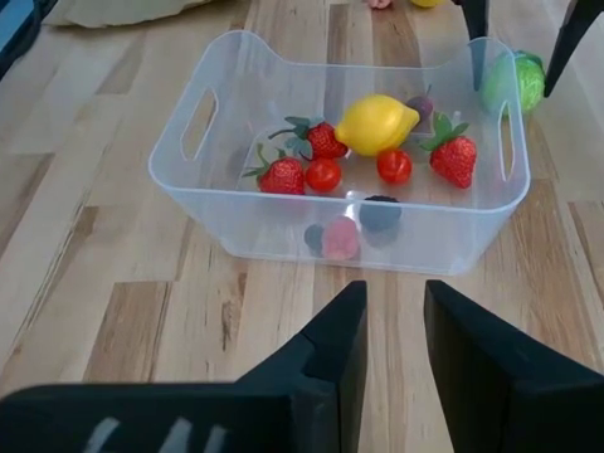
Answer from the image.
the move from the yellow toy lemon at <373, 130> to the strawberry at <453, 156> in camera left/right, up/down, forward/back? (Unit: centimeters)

right: 5.5, down: 1.7, forward: 0.4

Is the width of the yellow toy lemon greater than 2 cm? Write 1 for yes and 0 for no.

1

